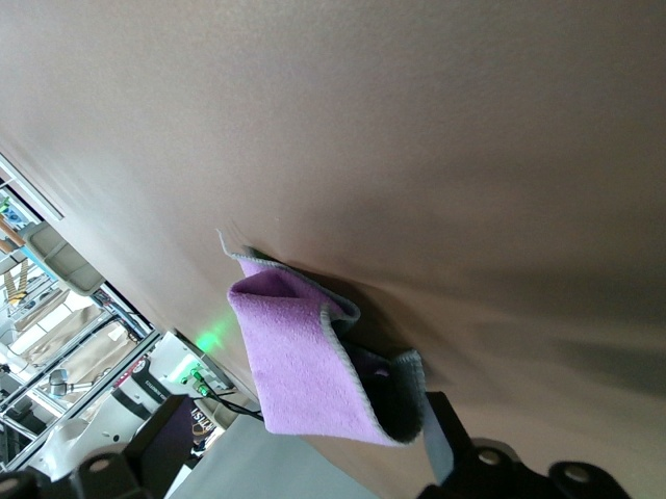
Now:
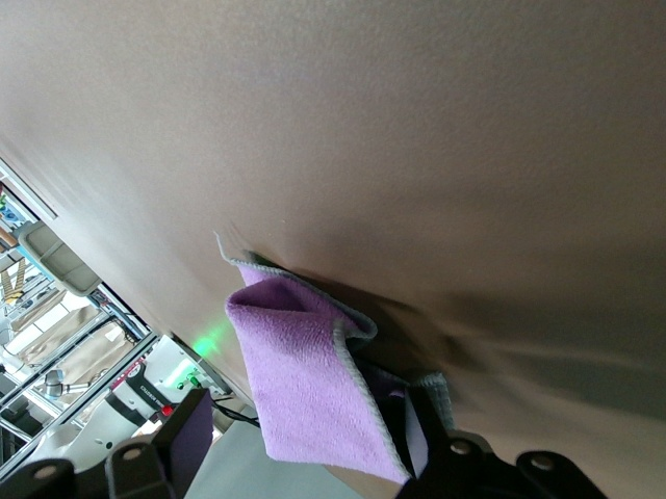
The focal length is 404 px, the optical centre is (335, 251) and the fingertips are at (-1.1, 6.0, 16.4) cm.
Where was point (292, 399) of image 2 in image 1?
[287, 376]
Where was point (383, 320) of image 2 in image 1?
[366, 305]
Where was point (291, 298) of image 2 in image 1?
[286, 287]
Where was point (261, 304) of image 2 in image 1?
[259, 292]
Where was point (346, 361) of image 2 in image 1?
[331, 338]
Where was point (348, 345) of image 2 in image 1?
[333, 326]
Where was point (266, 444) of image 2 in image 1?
[265, 417]
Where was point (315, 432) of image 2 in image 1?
[308, 405]
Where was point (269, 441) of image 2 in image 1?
[267, 416]
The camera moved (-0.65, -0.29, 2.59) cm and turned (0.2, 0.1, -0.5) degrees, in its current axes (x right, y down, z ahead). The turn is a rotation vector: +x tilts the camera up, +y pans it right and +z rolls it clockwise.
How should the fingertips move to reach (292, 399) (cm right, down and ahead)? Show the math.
Same point in image 1: (287, 376)
Lens distortion: small
With the camera's turn undone = (287, 376) rotated by (-0.2, -0.1, 0.5) degrees = (285, 377)
Shift in y = 377 - 399 = -22 px
Pixels from centre = 377 - 251 = 126 px
Depth = (focal length · move down - pixels from centre · move ahead) / shift = (404 · (-0.29) - 126 · 2.59) / (-22) = (-117.16 - 326.34) / (-22) = -443.5 / (-22) = 20.2 cm
Right of the camera = (x - centre x) · depth / focal length = (292 - 335) · 20.2 / 404 = -2.1 cm
Down from the camera = (y - centre y) · depth / focal length = (399 - 251) · 20.2 / 404 = 7.4 cm
From the fingertips = (right, down, depth) - fingertips = (-2.1, 7.4, 20.2) - (-1.1, 6.0, 16.4) = (-1.0, 1.4, 3.8) cm
Between the fingers? no
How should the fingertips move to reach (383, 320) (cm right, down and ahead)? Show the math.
Same point in image 1: (366, 305)
Lens distortion: small
With the camera's turn undone = (366, 305) rotated by (-0.2, -0.1, 0.5) degrees = (365, 307)
Shift in x = 365 - 383 = -18 px
Pixels from centre = 365 - 335 = 30 px
Depth = (focal length · move right - pixels from centre · move ahead) / shift = (404 · (-0.65) - 30 · 2.59) / (-18) = (-262.6 - 77.7) / (-18) = -340.3 / (-18) = 18.9 cm
Right of the camera = (x - centre x) · depth / focal length = (383 - 335) · 18.9 / 404 = 2.2 cm
Down from the camera = (y - centre y) · depth / focal length = (320 - 251) · 18.9 / 404 = 3.2 cm
From the fingertips = (right, down, depth) - fingertips = (2.2, 3.2, 18.9) - (-1.1, 6.0, 16.4) = (3.3, -2.8, 2.5) cm
Between the fingers? no
